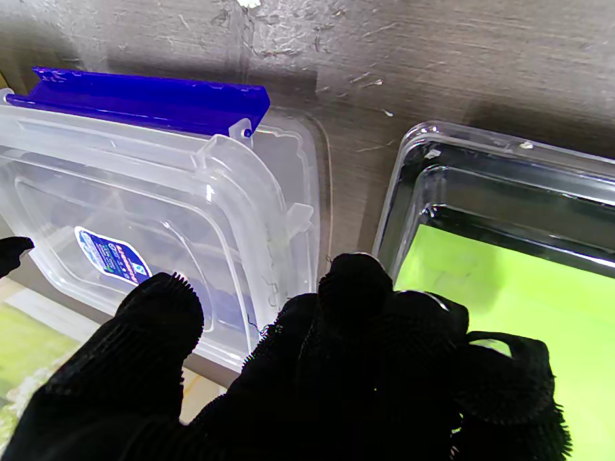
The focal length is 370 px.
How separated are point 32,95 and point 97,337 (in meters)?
0.17

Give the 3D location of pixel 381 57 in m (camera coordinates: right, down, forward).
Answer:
(0.029, -0.069, 0.154)

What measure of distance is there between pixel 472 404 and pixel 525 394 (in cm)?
1.1

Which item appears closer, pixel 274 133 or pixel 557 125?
pixel 557 125

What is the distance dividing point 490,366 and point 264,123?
148 millimetres

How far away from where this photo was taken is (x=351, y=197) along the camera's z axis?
7.85 inches

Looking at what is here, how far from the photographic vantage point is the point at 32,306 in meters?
0.49

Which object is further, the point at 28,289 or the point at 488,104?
the point at 28,289

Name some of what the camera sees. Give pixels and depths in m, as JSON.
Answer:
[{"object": "blue clip", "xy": [150, 99], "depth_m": 0.174}]

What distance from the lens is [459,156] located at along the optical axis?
0.416 ft

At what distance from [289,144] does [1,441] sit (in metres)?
0.42

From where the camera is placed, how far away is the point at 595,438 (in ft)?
0.50

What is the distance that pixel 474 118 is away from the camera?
0.503 ft

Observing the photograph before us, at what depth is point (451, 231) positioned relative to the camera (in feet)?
0.40

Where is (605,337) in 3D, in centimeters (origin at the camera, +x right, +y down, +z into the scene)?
(9.8, 3.5, 12.4)

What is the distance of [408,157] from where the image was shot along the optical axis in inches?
5.22

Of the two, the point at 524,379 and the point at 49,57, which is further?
the point at 49,57

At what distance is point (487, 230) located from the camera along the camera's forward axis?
0.12 meters
